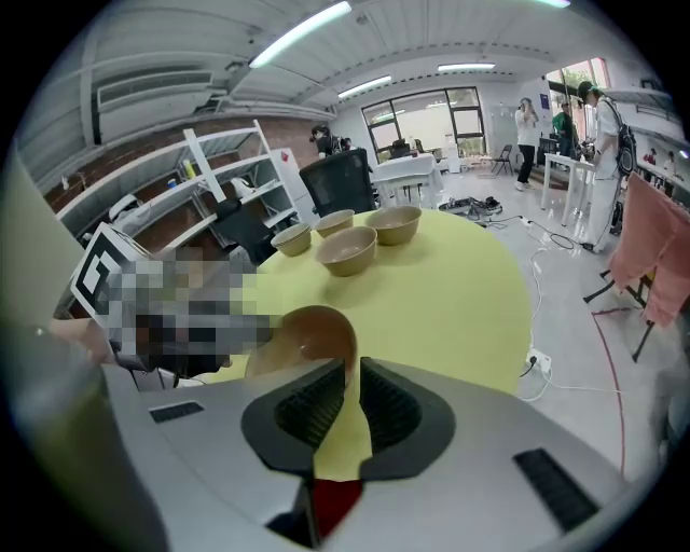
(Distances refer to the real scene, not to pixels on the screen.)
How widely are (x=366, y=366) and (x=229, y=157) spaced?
3.03m

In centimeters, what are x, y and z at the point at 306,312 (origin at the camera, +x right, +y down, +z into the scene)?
(-4.4, 3.4, 16.1)

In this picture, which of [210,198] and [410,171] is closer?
[410,171]

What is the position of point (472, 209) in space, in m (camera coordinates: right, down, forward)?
(1.528, -0.863, 1.661)

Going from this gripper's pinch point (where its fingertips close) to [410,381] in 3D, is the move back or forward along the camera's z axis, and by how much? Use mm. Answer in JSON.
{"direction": "back", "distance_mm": 36}

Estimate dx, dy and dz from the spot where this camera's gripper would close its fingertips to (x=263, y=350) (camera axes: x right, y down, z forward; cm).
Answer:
(-8.5, 2.4, 4.7)

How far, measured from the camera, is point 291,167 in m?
2.21

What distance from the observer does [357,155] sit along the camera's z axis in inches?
37.74

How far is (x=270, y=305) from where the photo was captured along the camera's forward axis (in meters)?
0.29

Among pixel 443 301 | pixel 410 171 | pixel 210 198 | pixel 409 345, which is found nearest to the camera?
pixel 409 345

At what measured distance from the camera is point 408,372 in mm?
80

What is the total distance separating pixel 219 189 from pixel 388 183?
1.78m

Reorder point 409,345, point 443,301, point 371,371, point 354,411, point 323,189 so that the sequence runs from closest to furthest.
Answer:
point 371,371
point 354,411
point 409,345
point 443,301
point 323,189

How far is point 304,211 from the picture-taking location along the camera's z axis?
8.339 ft

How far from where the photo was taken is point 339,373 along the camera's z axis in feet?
0.32

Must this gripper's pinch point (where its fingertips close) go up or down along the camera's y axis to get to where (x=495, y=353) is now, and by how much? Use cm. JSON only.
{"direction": "down", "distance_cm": 2.1}

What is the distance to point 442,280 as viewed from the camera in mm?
214

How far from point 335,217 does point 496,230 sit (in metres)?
1.82

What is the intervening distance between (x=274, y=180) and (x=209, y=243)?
118.4 cm

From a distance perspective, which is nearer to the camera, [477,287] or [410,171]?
[477,287]

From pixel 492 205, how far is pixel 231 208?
9.786 ft

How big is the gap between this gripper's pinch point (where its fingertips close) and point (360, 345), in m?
0.08

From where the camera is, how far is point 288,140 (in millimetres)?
2718

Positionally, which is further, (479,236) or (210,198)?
(210,198)

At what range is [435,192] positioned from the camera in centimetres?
148.0

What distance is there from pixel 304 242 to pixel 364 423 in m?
0.39

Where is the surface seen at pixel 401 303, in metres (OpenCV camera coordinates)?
(0.069, 0.033, 0.210)
